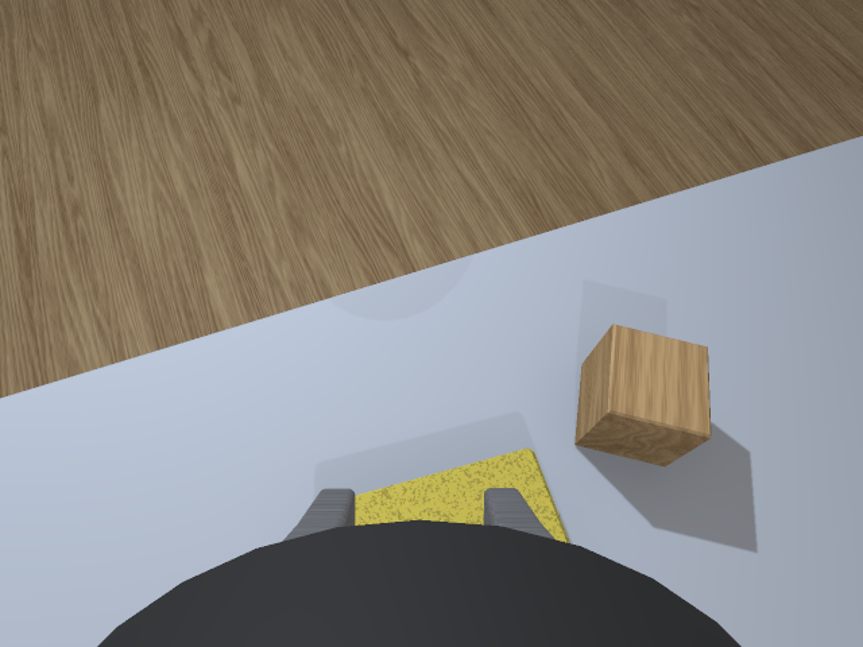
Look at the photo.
How much should the hand move in the plane perpendicular to the gripper's axis to point right at the block seen at (x=643, y=396)? Measure in inches. Round it. Number only. Count right and up as positive.

(4, 0)

The point at (x=763, y=413) is on the left or the right of the end effector?

right

How much farther forward along the gripper's pointing direction is the block seen at (x=643, y=396) than the fingertips? Measure in inches. Round it. Number only.

5

Exercise: find the lateral displacement from the fingertips to the point at (x=625, y=496). Measure in inches. Round it. Number only. Positive means right.

4

Which direction, left or right, aligns the end effector with the point at (x=66, y=419)?

left

Camera-to-point at (x=625, y=496) range? Measure in inches. Round it. Number only.

11

